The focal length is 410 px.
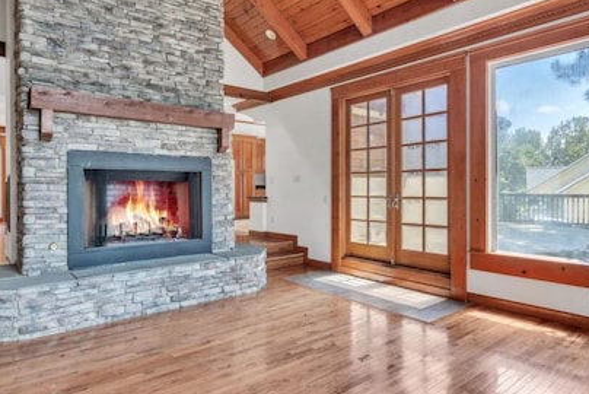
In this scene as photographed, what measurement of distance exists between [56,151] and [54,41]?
3.48 feet

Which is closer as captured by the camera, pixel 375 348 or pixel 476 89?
pixel 375 348

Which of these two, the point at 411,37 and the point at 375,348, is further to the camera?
the point at 411,37

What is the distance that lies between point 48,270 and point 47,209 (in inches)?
22.4

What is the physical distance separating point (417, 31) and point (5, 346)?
4908mm

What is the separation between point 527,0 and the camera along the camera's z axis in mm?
3542

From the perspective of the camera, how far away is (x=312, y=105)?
633cm

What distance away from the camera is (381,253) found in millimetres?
5465

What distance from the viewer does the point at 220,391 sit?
2574 millimetres

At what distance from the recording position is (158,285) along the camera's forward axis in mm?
4220

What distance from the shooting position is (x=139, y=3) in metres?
4.58

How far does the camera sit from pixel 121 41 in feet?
14.7

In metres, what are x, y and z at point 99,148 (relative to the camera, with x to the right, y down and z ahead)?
(-1.95, -0.50, 4.29)

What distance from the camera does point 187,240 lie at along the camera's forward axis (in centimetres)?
486

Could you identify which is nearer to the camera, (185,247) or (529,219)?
(529,219)

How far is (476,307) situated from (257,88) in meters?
4.86

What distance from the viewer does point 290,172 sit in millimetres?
6765

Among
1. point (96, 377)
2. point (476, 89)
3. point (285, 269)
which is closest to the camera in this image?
point (96, 377)

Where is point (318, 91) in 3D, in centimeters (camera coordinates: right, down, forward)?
(39, -162, 620)

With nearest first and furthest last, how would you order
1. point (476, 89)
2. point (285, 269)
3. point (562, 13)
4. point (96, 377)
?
point (96, 377)
point (562, 13)
point (476, 89)
point (285, 269)

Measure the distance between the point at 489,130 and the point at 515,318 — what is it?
192cm

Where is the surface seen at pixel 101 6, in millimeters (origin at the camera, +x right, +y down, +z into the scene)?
(-1971, -1965, 4355)

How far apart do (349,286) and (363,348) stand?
1.86m
